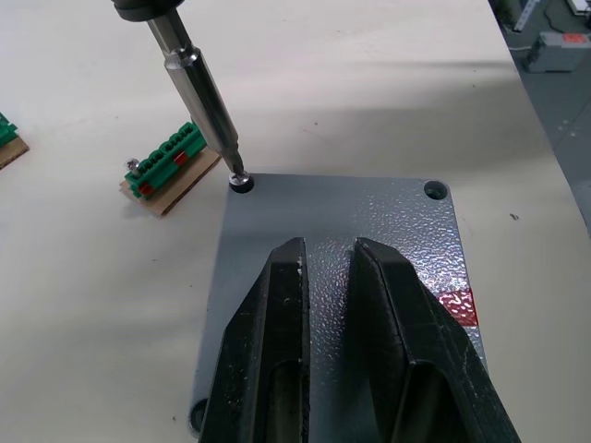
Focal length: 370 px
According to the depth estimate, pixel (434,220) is 109 millimeters from the camera.
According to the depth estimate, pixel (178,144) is 177 millimeters from the camera.
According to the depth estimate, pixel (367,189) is 114 millimeters from the camera.
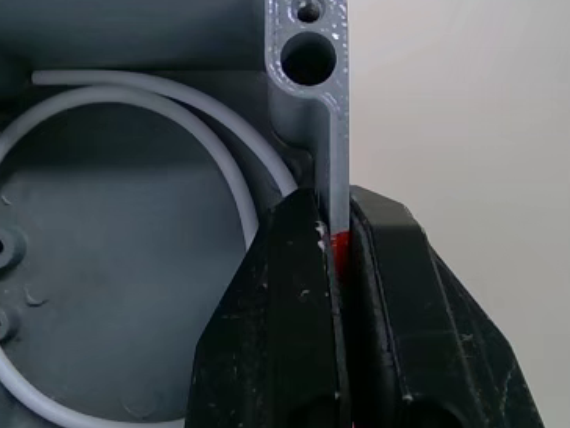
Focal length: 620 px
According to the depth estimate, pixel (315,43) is 85 millimeters from the camera.
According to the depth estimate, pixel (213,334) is 66 millimeters from the camera.
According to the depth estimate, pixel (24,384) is 110 millimeters from the camera.
